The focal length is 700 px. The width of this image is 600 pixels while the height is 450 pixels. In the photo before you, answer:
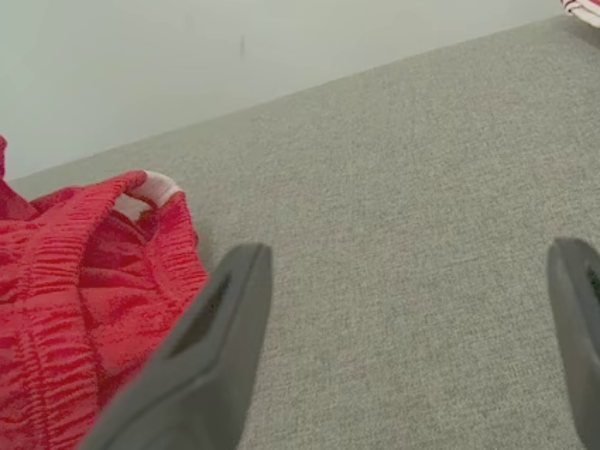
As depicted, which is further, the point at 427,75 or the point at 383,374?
the point at 427,75

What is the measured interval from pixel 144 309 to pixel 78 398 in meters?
0.04

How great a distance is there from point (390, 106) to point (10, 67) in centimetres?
41.7

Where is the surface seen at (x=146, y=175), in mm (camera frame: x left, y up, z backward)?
(63, 21, -307)

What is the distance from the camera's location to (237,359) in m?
0.09

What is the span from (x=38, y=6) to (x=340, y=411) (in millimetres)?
533

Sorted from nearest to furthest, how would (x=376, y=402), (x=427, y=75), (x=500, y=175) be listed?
(x=376, y=402)
(x=500, y=175)
(x=427, y=75)

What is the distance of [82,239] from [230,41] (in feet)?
1.32

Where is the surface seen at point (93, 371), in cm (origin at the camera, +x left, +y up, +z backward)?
(5.9, -4.3, -21.4)

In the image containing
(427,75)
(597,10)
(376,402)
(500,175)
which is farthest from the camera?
(427,75)

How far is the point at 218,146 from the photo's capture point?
1.395 ft

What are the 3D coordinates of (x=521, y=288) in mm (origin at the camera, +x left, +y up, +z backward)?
(-75, -21, -226)

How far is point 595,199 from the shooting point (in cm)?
24.7

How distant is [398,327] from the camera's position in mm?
233

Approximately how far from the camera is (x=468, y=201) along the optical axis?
0.28 meters

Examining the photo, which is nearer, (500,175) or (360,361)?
(360,361)

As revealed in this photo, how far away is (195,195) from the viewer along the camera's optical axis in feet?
1.23

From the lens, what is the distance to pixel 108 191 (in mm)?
291

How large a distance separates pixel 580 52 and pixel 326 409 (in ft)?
0.83

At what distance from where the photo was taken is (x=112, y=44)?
0.64 meters

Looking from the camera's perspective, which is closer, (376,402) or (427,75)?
(376,402)

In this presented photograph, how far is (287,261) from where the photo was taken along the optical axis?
0.945 ft

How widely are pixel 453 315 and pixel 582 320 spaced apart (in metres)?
0.14
